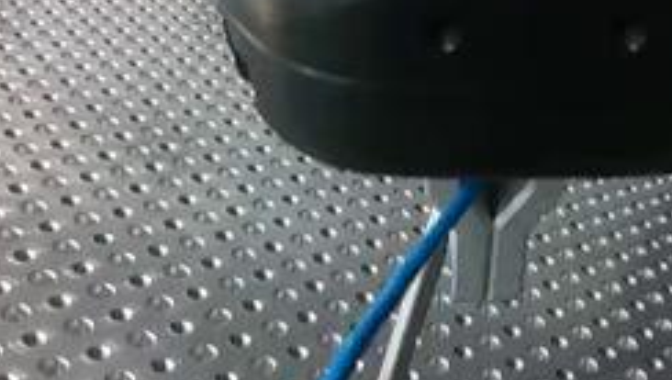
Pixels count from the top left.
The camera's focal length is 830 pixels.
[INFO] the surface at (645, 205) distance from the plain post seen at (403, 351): 25.6 centimetres
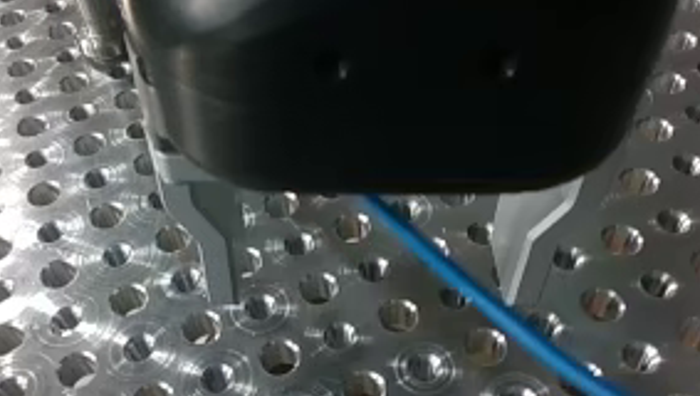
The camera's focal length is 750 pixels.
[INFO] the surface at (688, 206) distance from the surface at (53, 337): 15.4 centimetres
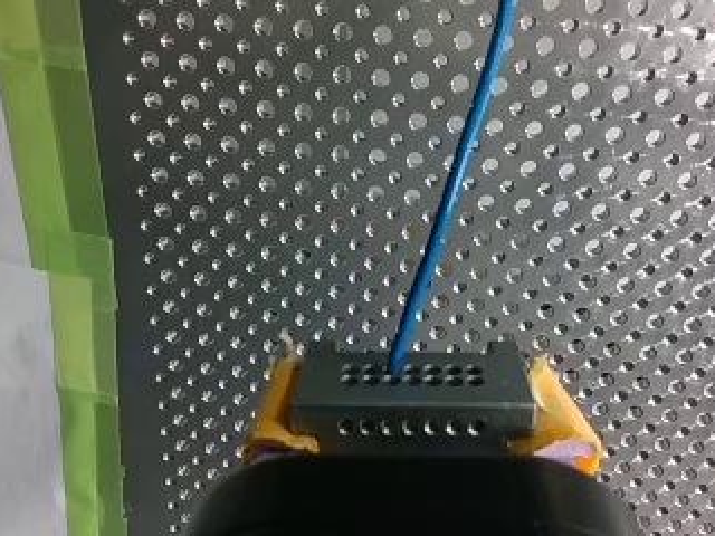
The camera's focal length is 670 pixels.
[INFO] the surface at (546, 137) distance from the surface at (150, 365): 27.3 centimetres
